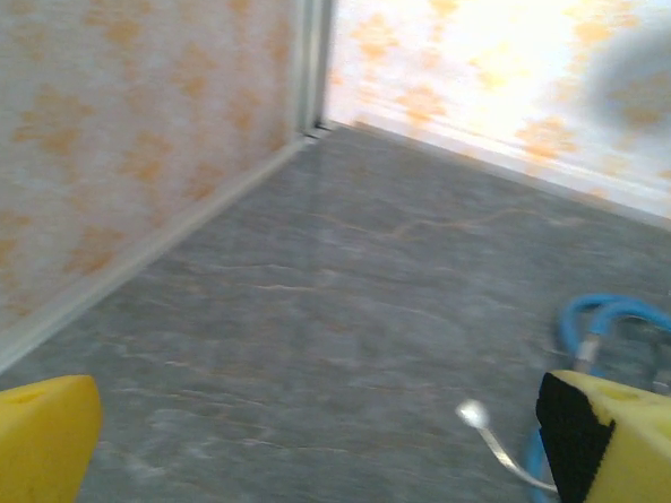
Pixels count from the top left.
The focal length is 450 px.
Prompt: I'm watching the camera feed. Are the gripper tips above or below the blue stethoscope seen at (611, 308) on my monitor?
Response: below

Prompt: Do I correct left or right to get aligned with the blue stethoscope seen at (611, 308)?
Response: right

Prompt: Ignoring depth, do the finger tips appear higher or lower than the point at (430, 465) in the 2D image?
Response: higher

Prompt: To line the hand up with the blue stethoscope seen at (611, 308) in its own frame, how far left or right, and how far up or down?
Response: right 7.9 inches / down 4.1 inches

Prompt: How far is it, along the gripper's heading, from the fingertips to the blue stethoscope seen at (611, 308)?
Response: 7.2 inches

